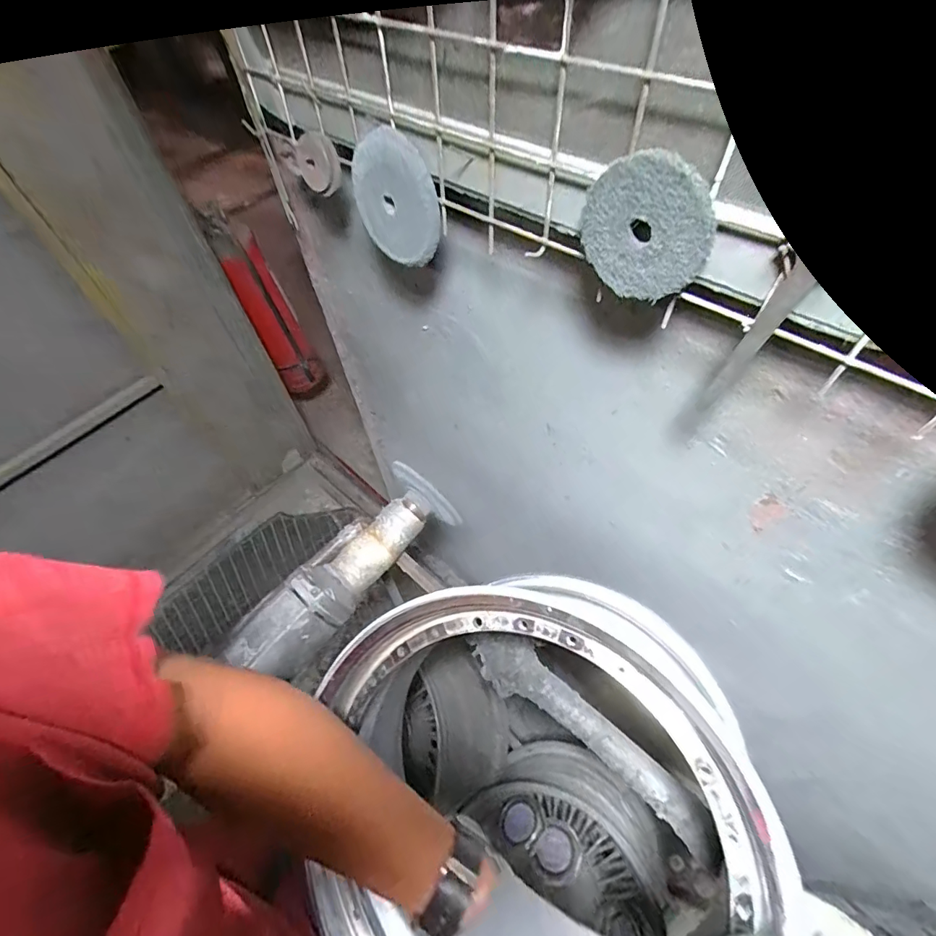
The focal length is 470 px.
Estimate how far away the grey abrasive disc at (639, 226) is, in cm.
30.1
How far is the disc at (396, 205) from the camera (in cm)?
44.6
